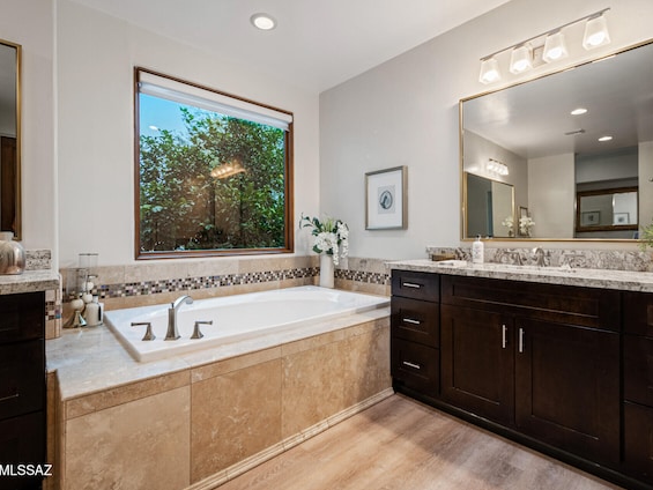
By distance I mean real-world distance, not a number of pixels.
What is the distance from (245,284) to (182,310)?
729 mm

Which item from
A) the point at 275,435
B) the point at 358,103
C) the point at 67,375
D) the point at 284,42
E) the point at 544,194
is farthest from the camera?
the point at 358,103

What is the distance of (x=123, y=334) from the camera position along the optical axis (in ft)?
6.06

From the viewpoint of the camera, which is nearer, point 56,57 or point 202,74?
point 56,57

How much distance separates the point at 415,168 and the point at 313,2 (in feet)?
4.70

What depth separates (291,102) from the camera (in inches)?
140

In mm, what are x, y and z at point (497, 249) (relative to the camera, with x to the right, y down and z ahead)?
(1196, 29, 2399)

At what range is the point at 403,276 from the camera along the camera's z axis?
2.39 m

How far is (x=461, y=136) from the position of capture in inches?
102

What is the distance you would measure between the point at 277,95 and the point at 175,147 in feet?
3.91

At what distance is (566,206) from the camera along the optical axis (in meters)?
2.11

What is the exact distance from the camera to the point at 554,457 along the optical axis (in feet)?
5.82

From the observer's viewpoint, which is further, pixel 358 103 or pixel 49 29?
pixel 358 103

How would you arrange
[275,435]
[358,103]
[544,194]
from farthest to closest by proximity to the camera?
1. [358,103]
2. [544,194]
3. [275,435]

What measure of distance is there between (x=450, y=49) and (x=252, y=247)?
2399 millimetres

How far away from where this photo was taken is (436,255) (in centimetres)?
257

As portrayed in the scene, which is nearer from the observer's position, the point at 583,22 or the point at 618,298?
the point at 618,298

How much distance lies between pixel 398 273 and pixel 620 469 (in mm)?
1443

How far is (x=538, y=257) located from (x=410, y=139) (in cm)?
139

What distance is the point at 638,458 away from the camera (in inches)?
57.3

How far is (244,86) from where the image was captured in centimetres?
318

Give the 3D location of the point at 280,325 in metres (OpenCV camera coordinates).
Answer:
(-0.27, 0.48, 2.02)

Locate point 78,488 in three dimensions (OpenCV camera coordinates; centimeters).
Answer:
(-91, 89, 124)
